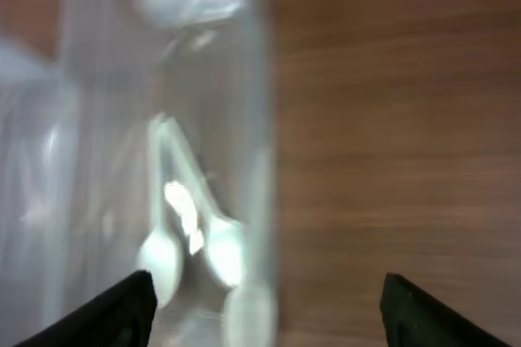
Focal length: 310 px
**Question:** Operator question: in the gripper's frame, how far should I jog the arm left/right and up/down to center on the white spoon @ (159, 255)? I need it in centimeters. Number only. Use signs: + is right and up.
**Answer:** [-9.5, -10.8]

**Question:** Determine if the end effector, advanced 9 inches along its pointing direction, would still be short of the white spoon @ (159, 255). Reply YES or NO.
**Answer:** NO

